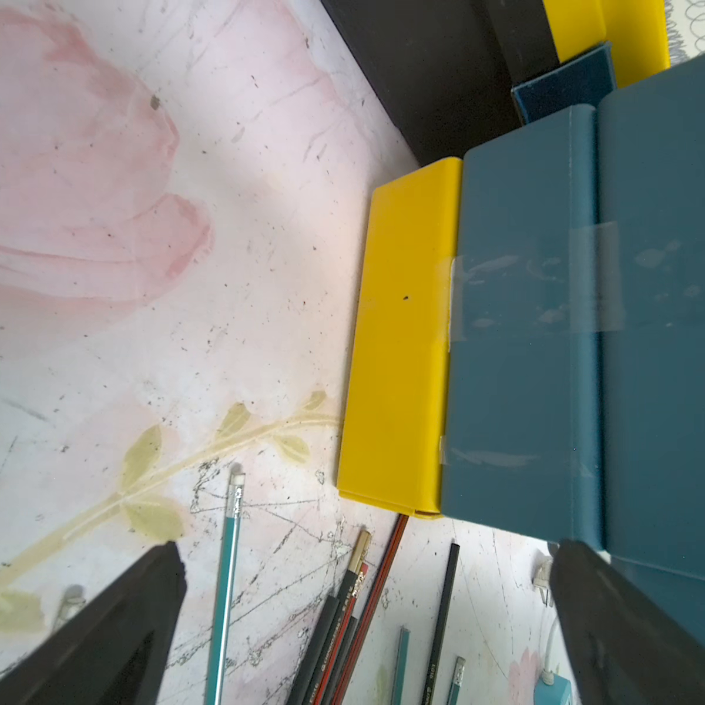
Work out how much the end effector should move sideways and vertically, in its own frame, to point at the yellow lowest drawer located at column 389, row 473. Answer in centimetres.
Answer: Right: 1.2 cm; down: 7.2 cm
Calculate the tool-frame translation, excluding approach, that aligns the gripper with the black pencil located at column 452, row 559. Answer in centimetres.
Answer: Right: 7.7 cm; down: 23.7 cm
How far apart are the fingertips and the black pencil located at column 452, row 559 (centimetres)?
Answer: 30.5 cm
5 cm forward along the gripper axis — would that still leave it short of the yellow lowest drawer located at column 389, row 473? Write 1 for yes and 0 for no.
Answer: 1
